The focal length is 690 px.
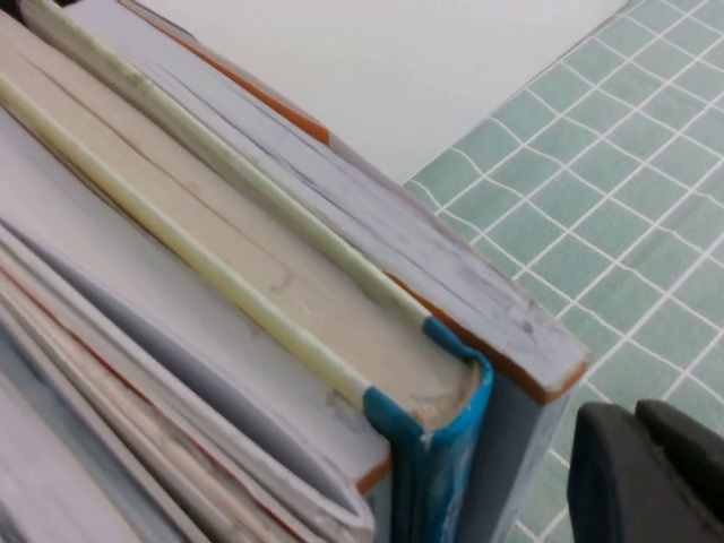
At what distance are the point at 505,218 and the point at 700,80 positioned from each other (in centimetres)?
29.3

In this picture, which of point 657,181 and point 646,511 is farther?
point 657,181

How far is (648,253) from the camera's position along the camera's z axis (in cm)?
55.2

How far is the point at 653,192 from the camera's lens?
597 millimetres

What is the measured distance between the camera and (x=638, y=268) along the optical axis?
1.778ft

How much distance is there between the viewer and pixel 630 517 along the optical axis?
8.0cm

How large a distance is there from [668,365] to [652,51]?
403 millimetres

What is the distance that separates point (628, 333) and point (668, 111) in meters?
0.280

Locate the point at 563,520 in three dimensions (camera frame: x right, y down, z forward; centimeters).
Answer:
(11.9, 14.6, 41.8)

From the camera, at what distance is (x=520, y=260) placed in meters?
0.549

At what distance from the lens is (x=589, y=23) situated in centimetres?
74.5

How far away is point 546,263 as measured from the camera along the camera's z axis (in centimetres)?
54.7

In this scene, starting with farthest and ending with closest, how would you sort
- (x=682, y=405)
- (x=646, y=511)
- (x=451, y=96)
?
(x=451, y=96), (x=682, y=405), (x=646, y=511)

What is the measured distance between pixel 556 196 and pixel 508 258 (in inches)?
3.46

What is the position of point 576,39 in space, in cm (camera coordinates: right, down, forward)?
(22.5, -25.7, 74.2)

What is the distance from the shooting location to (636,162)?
622 millimetres

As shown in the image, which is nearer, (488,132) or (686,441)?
(686,441)

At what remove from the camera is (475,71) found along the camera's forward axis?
62.2 centimetres

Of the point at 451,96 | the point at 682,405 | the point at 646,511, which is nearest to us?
the point at 646,511

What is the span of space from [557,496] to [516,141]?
1.118 feet

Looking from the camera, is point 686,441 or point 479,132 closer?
point 686,441

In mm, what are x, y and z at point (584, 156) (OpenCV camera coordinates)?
(198, -111, 629)
